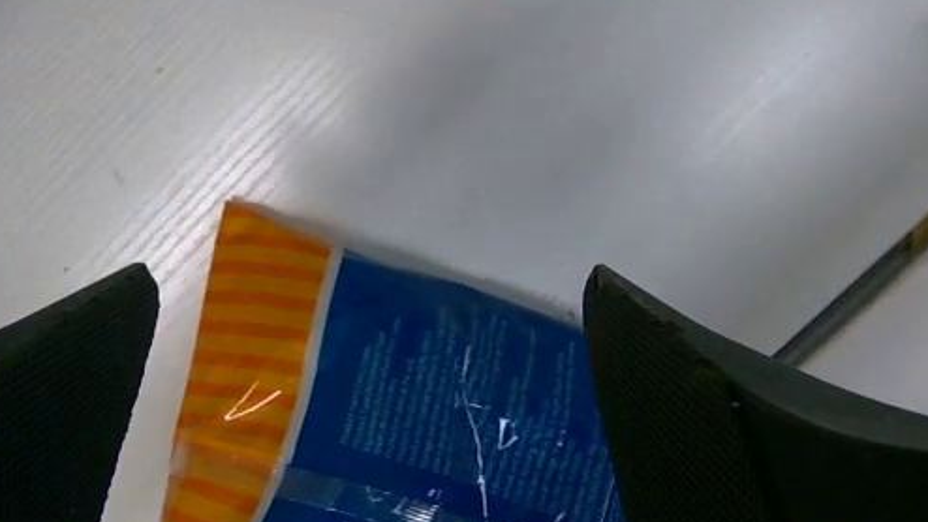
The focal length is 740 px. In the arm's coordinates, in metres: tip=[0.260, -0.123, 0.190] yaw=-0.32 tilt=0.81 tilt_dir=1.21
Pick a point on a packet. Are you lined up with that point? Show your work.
Packet: at (391, 464)
Going straight down, the gripper lands at: (369, 201)
Offset right in the image ≈ 0.009 m
Offset up in the image ≈ -0.092 m
Image right, in the arm's axes = (cos(yaw), sin(yaw)) = (cos(-0.32), sin(-0.32)) = (0.949, -0.315)
Image up, in the arm's axes = (-sin(yaw), cos(yaw)) = (0.315, 0.949)
Move = offset right × image right + offset up × image up = 0.009 × (0.949, -0.315) + (-0.092) × (0.315, 0.949) = (-0.020, -0.090) m
Goal = tip + move = (0.260, -0.123) + (-0.020, -0.090) = (0.240, -0.213) m
Length of the move = √((-0.020)² + (-0.090)²) = 0.092 m
Lined up (within 0.02 m)? 0.092 ≥ 0.02, so no
